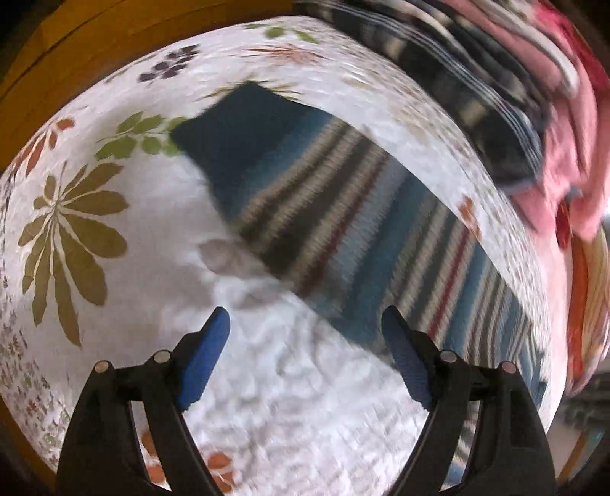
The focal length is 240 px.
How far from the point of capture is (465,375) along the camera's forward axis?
0.180ft

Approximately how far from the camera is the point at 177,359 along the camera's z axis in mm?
66

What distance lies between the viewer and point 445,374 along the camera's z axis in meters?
0.059

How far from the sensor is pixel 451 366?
0.061 metres

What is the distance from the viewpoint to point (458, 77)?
0.201m

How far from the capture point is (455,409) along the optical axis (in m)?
0.043

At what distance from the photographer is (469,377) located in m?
0.053

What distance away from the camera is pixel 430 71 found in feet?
0.724
